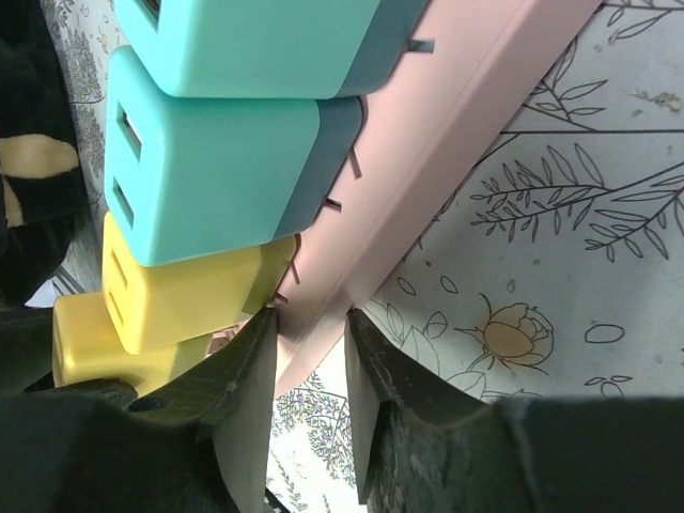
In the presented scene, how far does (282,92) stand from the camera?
0.253 feet

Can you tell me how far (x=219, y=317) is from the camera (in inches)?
5.14

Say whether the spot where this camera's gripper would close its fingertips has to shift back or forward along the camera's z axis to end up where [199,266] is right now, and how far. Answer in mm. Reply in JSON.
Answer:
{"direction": "back", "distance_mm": 40}

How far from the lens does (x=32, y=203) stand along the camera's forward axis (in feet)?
1.134

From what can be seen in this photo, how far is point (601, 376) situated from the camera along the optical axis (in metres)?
0.106

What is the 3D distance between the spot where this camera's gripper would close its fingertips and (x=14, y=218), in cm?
30.7

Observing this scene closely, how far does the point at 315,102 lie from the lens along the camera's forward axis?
86mm

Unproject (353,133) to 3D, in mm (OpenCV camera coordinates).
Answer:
(2, -25, 96)

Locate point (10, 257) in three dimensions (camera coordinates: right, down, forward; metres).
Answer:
(-0.248, 0.000, 0.328)

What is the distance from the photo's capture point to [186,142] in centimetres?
7.3

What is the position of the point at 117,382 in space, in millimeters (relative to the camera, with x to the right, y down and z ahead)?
(-69, 39, 137)

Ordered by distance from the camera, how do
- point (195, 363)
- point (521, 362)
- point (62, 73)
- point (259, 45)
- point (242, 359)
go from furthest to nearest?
point (62, 73) → point (195, 363) → point (521, 362) → point (242, 359) → point (259, 45)

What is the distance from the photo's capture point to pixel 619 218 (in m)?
0.096

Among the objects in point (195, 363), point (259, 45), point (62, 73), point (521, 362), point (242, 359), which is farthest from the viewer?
point (62, 73)

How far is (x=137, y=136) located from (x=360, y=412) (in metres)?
0.070

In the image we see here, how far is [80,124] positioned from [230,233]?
33.2cm

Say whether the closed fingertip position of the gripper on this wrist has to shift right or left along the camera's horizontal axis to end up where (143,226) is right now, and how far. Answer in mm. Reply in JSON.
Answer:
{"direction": "left", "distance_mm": 28}

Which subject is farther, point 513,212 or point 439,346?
point 439,346

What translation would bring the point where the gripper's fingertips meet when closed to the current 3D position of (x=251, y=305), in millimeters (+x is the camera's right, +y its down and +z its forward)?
(-17, -5, -11)

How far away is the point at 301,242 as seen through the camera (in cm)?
12.4

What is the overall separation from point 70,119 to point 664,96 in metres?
0.406

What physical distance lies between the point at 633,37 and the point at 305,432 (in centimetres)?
18.6

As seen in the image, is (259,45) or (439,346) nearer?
(259,45)

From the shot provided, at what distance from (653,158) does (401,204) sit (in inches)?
1.87

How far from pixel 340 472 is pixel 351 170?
146 mm

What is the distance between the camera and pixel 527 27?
0.256ft

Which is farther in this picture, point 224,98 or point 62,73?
point 62,73
